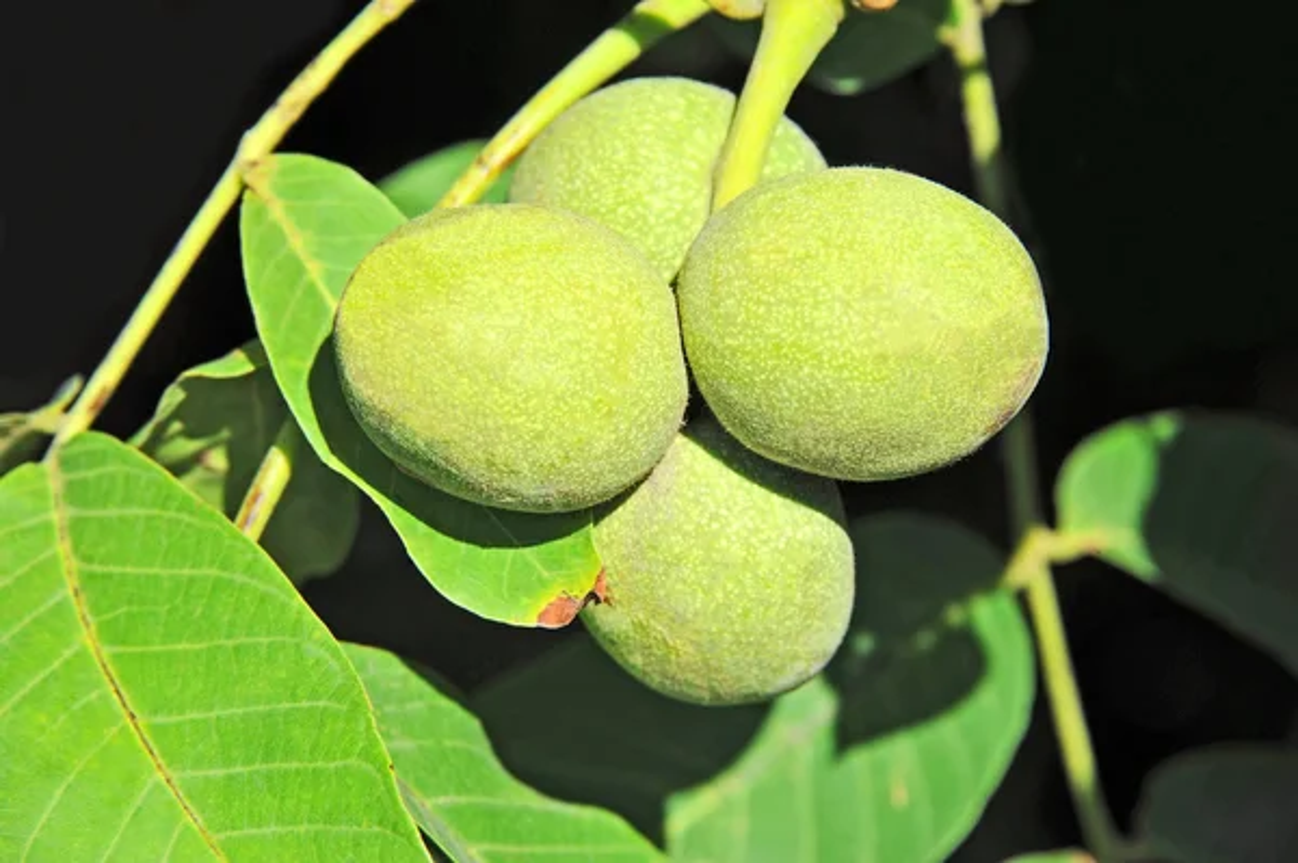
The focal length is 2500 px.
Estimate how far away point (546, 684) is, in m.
0.431
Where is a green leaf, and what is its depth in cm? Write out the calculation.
Pixel: (297, 342)
Edge pixels: (249, 178), (531, 623)
Size in the image = sqrt((531 - 249)^2 + (623 - 178)^2) = 527 px
True size: about 7.2 cm
Distance from the camera = focal length * true size / size in the image = 2500 * 7.2 / 527 = 34.2 cm
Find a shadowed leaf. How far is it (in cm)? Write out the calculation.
Pixel: (234, 450)
Edge pixels: (178, 379), (342, 559)
Size in the image = sqrt((342 - 178)^2 + (559 - 379)^2) = 244 px
True size: about 3.8 cm
Distance from the camera = focal length * true size / size in the image = 2500 * 3.8 / 244 = 38.9 cm
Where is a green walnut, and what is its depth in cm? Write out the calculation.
Pixel: (859, 321)
Edge pixels: (678, 295), (1045, 347)
Size in the image = sqrt((1045 - 678)^2 + (347 - 295)^2) = 371 px
True size: about 4.9 cm
Distance from the camera = focal length * true size / size in the image = 2500 * 4.9 / 371 = 33.0 cm
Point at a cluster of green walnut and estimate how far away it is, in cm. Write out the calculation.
Pixel: (719, 312)
Edge pixels: (336, 338), (1024, 396)
Size in the image = sqrt((1024 - 336)^2 + (396 - 338)^2) = 690 px
True size: about 9.1 cm
Distance from the camera = focal length * true size / size in the image = 2500 * 9.1 / 690 = 33.0 cm
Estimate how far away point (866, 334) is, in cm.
32.2
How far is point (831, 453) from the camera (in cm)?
33.1
